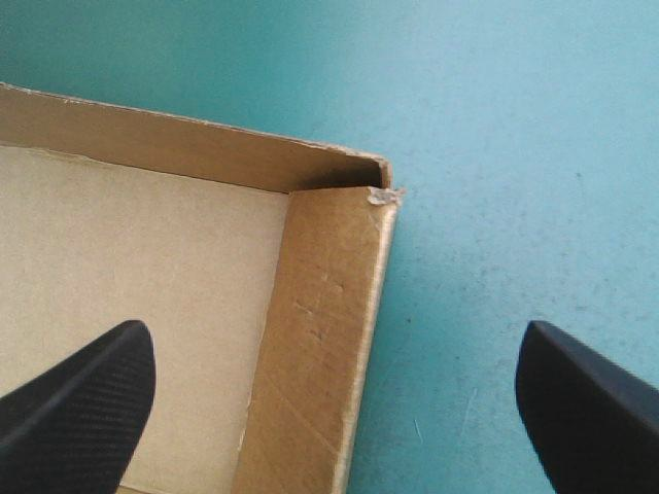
Determine whether the gripper is lined up with the box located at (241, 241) to a tolerance of 3.7 centimetres. no
Along the gripper's axis, how far is the box ahead of the jaws? (in cm) Leave out the unit. 16.5
